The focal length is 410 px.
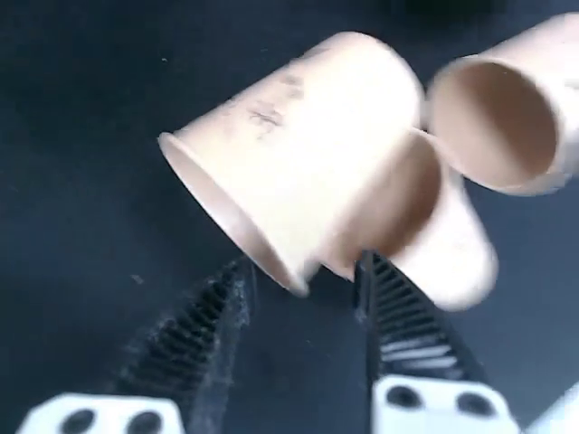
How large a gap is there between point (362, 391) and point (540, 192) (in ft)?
0.61

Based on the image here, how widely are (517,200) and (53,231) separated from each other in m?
0.27

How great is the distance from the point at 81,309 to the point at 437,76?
210mm

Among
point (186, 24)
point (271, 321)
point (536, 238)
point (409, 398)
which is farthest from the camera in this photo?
point (536, 238)

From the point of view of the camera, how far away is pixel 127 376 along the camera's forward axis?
85 millimetres

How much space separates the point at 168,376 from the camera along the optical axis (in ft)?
0.28

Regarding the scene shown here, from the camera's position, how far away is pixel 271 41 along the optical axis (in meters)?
0.18

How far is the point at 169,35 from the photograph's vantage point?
0.535ft

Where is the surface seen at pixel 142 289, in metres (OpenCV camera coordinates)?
(-0.076, 0.035, 0.196)

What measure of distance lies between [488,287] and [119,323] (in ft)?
0.81

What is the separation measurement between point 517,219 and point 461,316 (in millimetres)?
79

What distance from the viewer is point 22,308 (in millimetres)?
177

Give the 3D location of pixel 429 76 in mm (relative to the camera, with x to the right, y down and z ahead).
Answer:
(67, -74, 213)

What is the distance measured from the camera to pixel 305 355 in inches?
9.91

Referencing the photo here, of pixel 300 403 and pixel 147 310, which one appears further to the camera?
pixel 300 403

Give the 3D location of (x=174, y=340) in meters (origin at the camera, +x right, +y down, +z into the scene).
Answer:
(-0.030, 0.029, 0.096)

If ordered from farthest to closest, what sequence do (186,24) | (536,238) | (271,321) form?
(536,238)
(271,321)
(186,24)

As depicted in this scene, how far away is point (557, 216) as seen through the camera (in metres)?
0.30

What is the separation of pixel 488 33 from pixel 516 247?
0.15 metres

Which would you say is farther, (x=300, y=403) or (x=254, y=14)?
(x=300, y=403)

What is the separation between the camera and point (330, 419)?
0.928 ft

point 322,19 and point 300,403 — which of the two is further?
point 300,403

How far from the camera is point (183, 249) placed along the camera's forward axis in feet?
0.65
